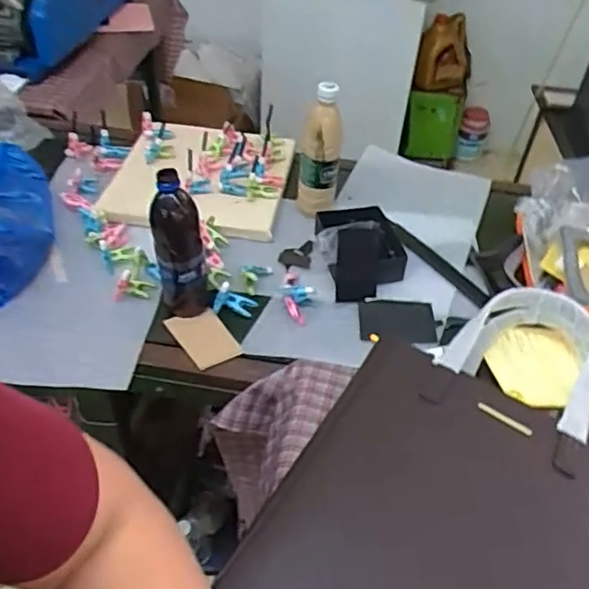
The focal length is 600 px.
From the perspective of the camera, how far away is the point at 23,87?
1.27m

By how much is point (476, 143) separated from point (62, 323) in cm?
225.9

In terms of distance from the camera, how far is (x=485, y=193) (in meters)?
1.14

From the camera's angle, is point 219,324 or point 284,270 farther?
point 284,270

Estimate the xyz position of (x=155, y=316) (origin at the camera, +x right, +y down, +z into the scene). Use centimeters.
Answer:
(-19.5, 3.0, 84.8)

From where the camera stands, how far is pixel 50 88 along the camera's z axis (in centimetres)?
128.2

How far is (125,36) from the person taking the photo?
147.4 cm

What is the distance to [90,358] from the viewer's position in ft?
2.63

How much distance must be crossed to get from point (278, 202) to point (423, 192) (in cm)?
31.1

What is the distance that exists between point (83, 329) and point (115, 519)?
1.805 feet

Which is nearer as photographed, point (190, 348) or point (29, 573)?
point (29, 573)

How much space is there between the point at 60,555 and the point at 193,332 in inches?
20.90

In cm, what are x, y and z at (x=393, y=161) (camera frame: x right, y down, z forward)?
(20.1, -26.9, 119.7)

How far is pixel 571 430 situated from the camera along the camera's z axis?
0.64 m

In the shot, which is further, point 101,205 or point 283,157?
point 283,157

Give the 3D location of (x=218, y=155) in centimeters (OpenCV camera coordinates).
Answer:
(-14.0, -25.6, 109.5)

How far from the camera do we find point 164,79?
7.011 ft

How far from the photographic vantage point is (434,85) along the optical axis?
7.833ft

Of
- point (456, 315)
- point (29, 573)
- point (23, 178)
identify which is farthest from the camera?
point (23, 178)

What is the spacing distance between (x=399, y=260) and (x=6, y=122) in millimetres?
820

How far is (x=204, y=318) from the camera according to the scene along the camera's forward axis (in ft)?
2.81

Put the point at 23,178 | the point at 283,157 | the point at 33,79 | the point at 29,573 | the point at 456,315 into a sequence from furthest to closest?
the point at 33,79 > the point at 283,157 > the point at 23,178 > the point at 456,315 > the point at 29,573

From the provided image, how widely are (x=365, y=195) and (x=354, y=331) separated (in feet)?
1.21
